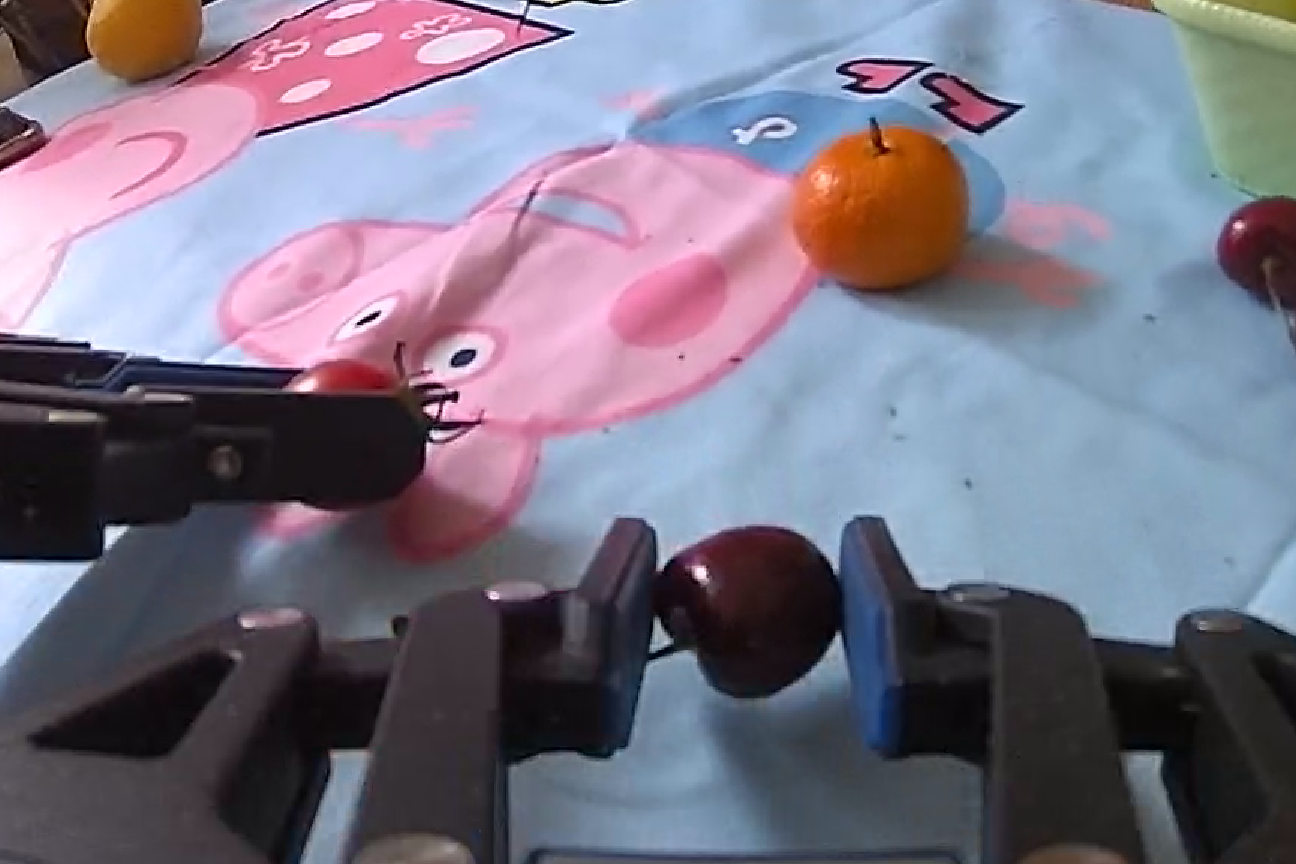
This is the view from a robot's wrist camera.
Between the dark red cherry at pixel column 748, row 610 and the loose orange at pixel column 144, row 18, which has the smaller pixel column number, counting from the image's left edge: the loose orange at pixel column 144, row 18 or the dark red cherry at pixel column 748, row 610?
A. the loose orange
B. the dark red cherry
A

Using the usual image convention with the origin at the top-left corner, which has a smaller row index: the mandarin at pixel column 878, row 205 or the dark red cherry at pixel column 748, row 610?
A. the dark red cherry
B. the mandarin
B

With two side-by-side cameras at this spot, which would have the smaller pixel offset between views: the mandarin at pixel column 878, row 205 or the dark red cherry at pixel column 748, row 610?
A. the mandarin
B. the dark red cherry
A

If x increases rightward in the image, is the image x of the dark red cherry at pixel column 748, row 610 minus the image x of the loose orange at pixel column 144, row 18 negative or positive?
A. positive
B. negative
A

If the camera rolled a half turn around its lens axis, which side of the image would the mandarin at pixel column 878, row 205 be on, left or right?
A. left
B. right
A

